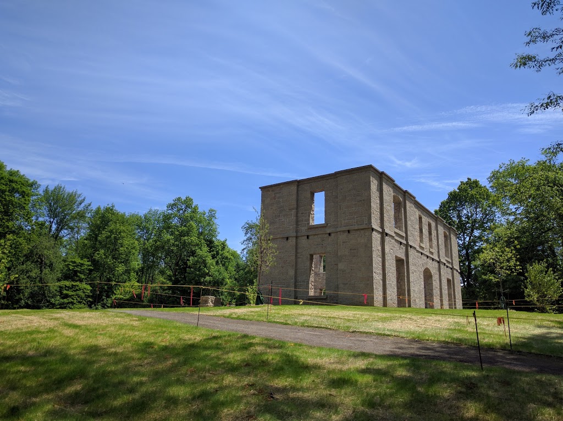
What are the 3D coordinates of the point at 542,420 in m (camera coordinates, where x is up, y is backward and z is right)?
(-2.71, -5.11, 3.36)

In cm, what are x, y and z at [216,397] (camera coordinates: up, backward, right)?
(-268, -568, -93)

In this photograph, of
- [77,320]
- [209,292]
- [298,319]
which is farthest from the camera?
[209,292]

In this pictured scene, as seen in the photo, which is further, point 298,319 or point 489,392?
point 298,319

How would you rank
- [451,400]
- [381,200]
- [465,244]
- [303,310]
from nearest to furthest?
1. [451,400]
2. [303,310]
3. [381,200]
4. [465,244]

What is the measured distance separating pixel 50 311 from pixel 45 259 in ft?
84.5

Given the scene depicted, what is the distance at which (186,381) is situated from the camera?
631cm

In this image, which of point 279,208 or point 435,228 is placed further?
point 435,228

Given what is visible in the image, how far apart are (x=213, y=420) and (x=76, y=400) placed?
7.03 ft

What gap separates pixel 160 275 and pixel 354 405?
174 ft

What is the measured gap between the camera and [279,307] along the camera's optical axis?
21.2 meters

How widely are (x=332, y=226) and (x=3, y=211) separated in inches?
1059

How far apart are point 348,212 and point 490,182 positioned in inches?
839

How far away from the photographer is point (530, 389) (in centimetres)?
618

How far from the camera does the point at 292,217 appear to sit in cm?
3075

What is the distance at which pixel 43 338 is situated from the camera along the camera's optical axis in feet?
29.1

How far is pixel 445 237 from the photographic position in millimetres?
44094

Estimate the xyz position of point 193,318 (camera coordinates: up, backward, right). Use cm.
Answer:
(-397, -1456, -324)

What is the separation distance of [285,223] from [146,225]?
2960 cm

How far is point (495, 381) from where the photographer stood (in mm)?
6562

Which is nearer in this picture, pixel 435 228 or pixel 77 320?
pixel 77 320

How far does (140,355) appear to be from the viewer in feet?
25.3

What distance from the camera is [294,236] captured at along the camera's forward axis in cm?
3009
